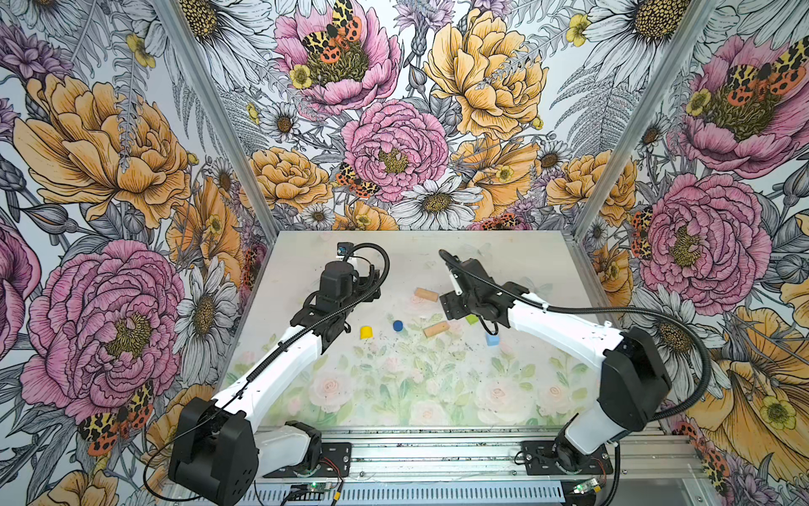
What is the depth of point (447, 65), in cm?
83.2
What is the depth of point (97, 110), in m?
0.56
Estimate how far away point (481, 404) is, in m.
0.84
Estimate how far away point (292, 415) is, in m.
0.81
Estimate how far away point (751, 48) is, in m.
0.64
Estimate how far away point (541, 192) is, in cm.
114.6
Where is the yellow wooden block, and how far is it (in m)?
(366, 332), 0.959 m
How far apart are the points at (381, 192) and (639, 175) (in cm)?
81.2
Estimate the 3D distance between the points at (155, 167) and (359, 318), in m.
0.62
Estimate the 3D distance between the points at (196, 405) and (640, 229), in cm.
113.8
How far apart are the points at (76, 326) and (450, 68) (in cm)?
94.8
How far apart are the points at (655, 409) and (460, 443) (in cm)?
46.7
